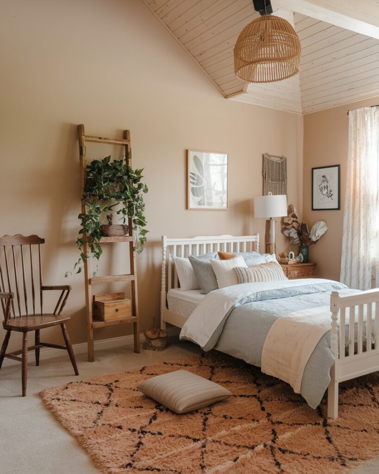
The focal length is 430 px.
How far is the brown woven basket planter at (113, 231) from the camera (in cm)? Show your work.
Endpoints: (101, 230), (128, 230)
Real span ~ 23.7 cm
Span in the image = 128 - 101 = 27 px
Depth = focal length * real span / span in the image = 430 * 23.7 / 27 = 377.4 cm
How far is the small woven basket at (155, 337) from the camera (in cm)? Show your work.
Endpoints: (153, 321), (154, 351)
Real span ~ 27.7 cm
Span in the image = sqrt((154 - 153)**2 + (351 - 321)**2) = 30 px
Depth = focal length * real span / span in the image = 430 * 27.7 / 30 = 397.0 cm
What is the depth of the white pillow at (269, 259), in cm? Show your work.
Endpoints: (259, 263), (277, 261)
Real span ~ 19.5 cm
Span in the image = sqrt((277 - 259)**2 + (263 - 261)**2) = 18 px
Depth = focal length * real span / span in the image = 430 * 19.5 / 18 = 465.8 cm
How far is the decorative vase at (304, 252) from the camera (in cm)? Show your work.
Endpoints: (304, 244), (304, 263)
Real span ~ 24.1 cm
Span in the image = 263 - 244 = 19 px
Depth = focal length * real span / span in the image = 430 * 24.1 / 19 = 545.4 cm
